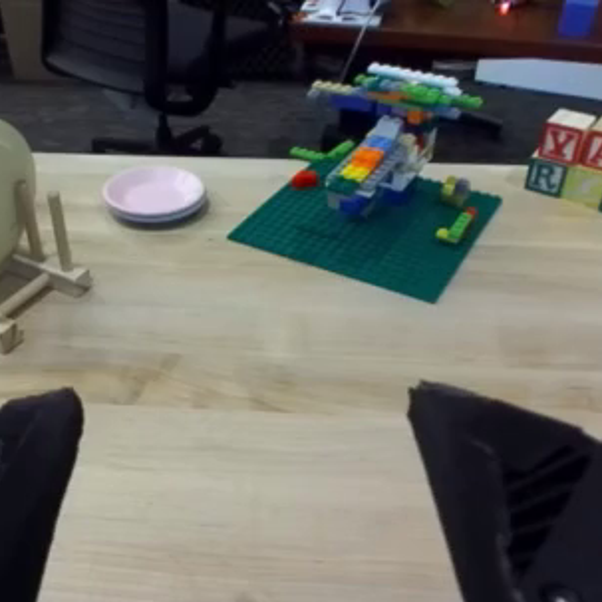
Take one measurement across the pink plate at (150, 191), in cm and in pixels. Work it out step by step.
True size: about 7.9 cm
Opposite edges: (102, 192), (203, 192)
Size in the image = 203 - 102 = 101 px
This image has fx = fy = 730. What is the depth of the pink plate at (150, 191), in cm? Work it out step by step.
Distance = focal length * true size / size in the image = 730 * 7.9 / 101 = 57.1 cm
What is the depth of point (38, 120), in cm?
276.9
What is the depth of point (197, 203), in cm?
55.8
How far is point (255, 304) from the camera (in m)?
0.477
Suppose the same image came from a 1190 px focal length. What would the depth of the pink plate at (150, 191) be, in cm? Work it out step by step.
Distance = focal length * true size / size in the image = 1190 * 7.9 / 101 = 93.1 cm
